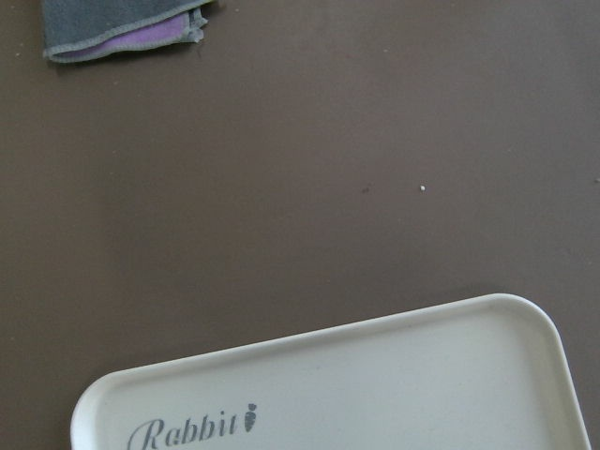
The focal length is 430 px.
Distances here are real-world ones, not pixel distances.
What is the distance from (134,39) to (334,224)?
200 millimetres

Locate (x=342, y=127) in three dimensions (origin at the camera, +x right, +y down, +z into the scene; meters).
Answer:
(0.029, -0.068, 0.305)

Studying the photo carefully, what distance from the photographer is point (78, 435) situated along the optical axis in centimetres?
27.2

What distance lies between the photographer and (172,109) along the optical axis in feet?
1.040

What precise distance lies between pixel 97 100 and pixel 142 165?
6.3cm

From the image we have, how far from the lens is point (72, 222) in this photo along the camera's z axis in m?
0.309

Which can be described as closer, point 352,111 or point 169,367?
point 169,367

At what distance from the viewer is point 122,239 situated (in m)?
0.304

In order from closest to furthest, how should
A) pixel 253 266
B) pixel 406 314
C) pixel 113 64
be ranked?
pixel 406 314
pixel 253 266
pixel 113 64

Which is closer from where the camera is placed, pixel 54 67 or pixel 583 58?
pixel 583 58

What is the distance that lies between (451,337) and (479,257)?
0.182 feet

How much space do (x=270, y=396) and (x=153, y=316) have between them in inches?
3.74

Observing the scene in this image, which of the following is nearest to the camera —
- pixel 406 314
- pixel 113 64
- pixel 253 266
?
pixel 406 314

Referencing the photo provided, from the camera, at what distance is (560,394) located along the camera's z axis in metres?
0.261

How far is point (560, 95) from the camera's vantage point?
0.296 m

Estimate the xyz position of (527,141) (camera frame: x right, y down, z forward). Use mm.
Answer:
(153, -56, 293)

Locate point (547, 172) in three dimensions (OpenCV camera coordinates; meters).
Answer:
(0.164, -0.034, 0.289)

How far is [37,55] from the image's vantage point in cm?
33.3

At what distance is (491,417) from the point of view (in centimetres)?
26.6

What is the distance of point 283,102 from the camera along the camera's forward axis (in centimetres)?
31.1

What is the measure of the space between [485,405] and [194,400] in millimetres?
183

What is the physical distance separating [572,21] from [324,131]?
0.191 metres

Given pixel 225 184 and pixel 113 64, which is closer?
pixel 225 184
